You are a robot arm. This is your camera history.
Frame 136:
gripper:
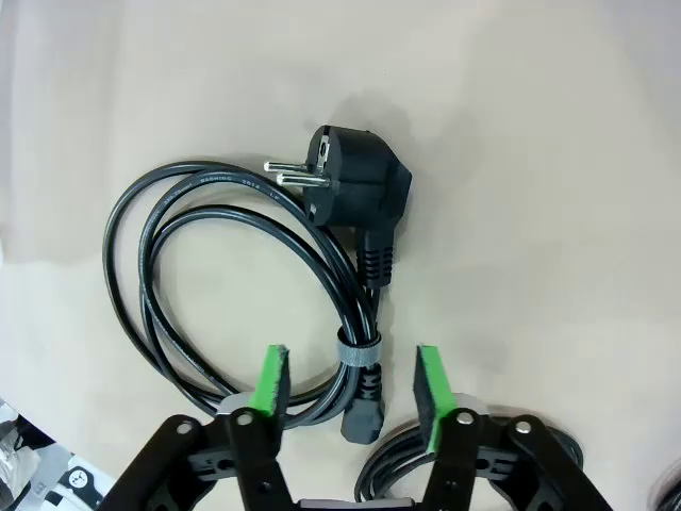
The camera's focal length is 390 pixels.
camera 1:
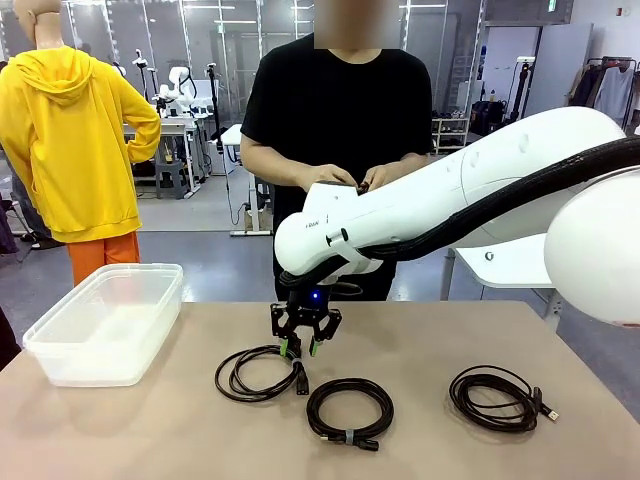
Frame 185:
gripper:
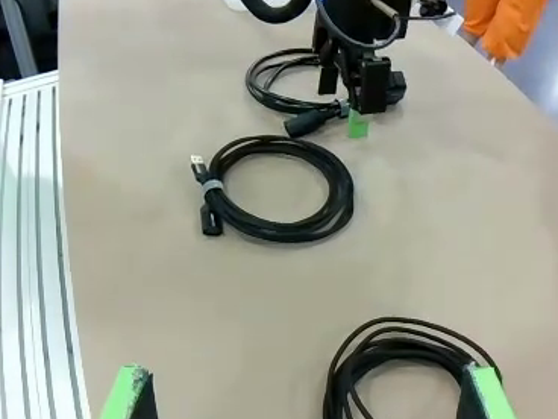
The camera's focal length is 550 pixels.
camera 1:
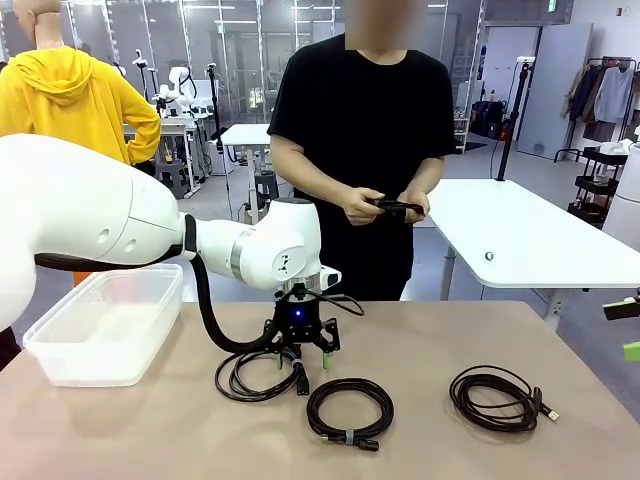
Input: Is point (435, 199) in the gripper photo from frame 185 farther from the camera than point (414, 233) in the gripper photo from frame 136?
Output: yes
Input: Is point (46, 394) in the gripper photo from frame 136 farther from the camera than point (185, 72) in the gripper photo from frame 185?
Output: no
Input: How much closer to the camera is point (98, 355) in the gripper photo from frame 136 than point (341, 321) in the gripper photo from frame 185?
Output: 18.7cm
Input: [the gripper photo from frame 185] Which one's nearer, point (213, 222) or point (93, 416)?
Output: point (93, 416)
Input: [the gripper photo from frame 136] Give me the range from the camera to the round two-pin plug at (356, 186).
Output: 12.7cm
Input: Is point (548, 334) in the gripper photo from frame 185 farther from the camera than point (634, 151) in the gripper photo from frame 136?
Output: yes
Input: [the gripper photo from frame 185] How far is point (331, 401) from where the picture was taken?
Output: 38.8cm
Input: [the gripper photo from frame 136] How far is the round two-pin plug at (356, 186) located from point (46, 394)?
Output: 44.9cm
